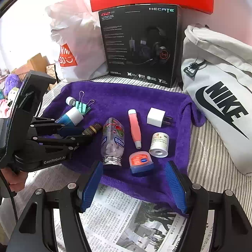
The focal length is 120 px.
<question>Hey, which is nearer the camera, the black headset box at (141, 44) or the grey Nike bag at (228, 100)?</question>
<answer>the grey Nike bag</answer>
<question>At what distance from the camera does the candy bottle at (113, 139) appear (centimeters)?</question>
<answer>approximately 17.5 cm</answer>
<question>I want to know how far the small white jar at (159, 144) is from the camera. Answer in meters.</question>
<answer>approximately 0.168 m</answer>
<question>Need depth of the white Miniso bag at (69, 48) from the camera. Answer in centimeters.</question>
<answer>approximately 25.0 cm</answer>
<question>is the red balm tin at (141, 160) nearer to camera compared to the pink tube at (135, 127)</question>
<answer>yep</answer>
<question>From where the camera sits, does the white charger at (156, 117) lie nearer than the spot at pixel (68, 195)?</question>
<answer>nope</answer>
